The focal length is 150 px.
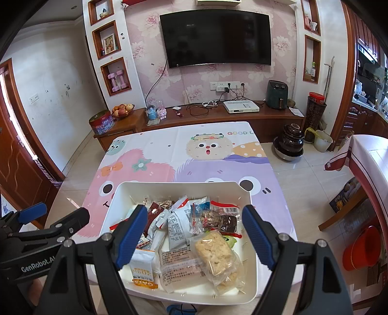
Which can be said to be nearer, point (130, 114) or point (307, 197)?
point (307, 197)

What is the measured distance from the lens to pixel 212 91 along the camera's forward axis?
148.0cm

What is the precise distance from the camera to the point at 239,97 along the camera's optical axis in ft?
4.914

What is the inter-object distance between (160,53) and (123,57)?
1.270ft

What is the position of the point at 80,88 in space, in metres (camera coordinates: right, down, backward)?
(-2.095, -1.439, -1.828)

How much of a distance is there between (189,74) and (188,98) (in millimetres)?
287

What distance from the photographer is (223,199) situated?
34.3 cm

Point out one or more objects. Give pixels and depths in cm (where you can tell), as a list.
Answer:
- white bin [179, 185]: 33.7 cm
- dark jar [290, 143]: 119.9 cm
- red bucket [361, 249]
- pale cake [213, 252]: 22.8 cm
- cartoon cloth [170, 155]: 53.4 cm

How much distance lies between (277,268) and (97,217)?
0.490 meters

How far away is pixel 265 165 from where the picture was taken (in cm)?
44.2

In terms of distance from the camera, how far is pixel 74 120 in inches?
71.51

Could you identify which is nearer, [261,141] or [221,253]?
[221,253]

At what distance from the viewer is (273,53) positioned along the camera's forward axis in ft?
3.620

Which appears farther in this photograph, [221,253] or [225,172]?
[225,172]

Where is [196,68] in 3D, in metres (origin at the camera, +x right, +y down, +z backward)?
(0.014, -1.023, -1.289)

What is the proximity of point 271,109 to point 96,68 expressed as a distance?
6.363 feet

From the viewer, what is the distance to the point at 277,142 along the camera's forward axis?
1.358 m

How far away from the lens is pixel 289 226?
0.293 meters
